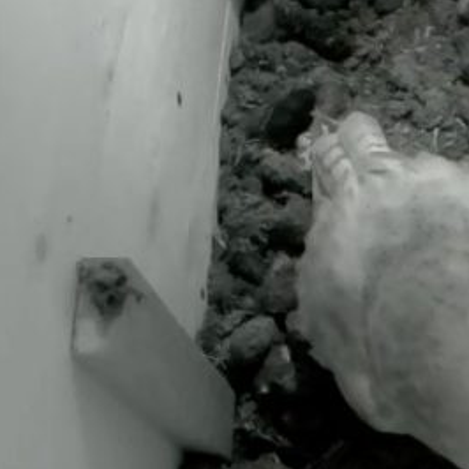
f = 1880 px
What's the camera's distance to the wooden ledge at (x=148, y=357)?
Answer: Its depth is about 1.49 m.
